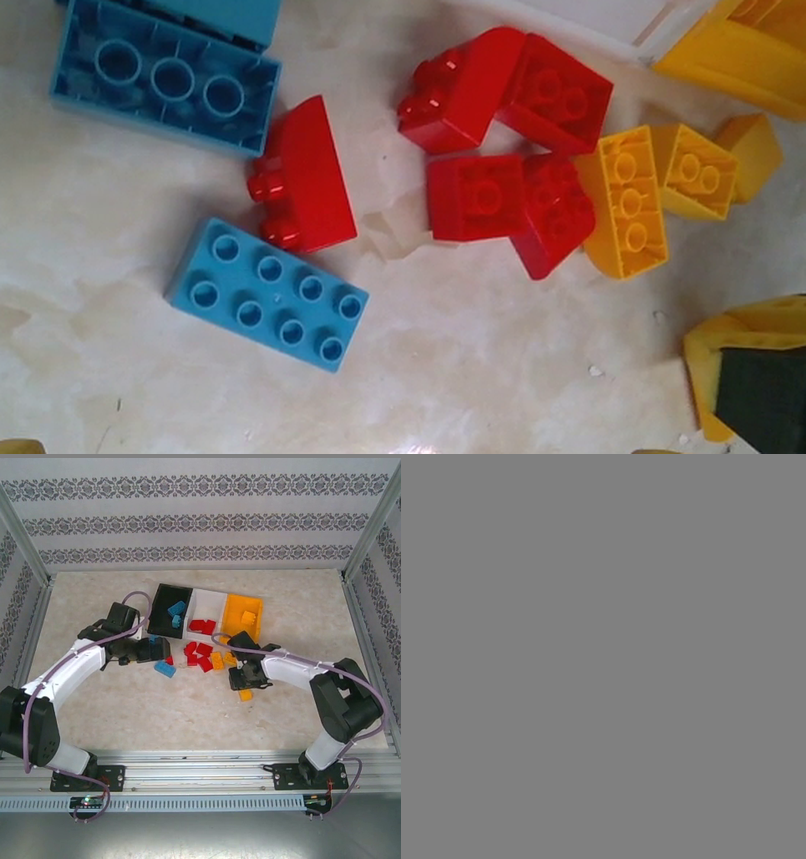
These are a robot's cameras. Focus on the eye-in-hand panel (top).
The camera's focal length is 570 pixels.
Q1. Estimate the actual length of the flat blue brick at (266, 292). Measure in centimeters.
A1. 6.5 cm

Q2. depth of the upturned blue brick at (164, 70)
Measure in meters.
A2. 0.175 m

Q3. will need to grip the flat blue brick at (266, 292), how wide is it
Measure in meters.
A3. 0.031 m

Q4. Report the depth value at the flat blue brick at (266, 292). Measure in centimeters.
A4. 19.2 cm

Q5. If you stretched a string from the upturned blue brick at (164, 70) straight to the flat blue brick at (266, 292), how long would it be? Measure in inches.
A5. 3.0 in

